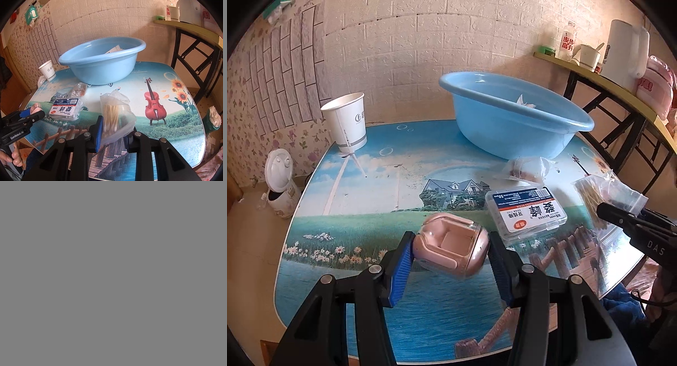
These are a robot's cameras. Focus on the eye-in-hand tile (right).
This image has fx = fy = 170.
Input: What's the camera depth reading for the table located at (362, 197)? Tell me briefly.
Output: Depth: 0.182 m.
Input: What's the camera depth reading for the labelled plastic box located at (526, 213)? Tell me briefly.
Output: Depth: 0.148 m.
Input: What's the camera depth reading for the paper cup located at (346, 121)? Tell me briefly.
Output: Depth: 0.205 m.
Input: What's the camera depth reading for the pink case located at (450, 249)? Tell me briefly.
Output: Depth: 0.100 m.
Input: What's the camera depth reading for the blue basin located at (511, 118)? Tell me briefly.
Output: Depth: 0.171 m.
